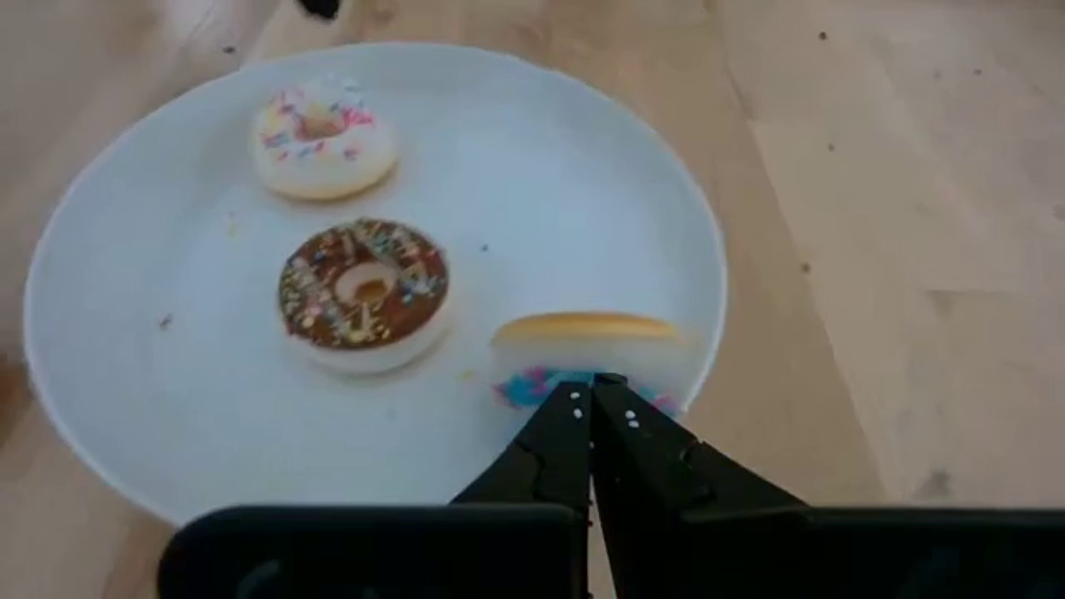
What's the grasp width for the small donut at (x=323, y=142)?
0.044 m
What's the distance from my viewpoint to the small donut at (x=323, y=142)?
I'd say 0.177 m.
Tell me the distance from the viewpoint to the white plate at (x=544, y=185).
The camera is 0.205 m from the white plate at (x=544, y=185).
